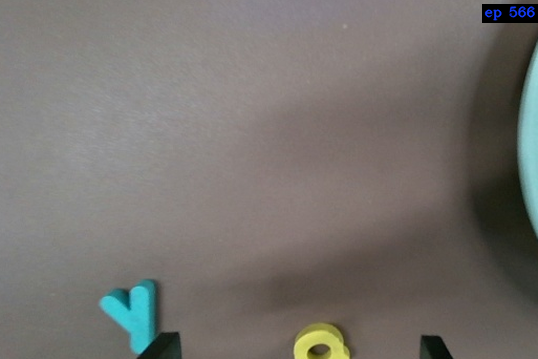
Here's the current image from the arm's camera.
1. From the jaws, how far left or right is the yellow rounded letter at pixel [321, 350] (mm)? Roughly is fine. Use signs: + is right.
+6
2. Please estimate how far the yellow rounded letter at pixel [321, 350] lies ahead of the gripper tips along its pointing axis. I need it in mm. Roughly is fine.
37
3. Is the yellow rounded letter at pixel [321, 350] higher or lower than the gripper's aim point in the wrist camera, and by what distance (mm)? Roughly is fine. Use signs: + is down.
+21
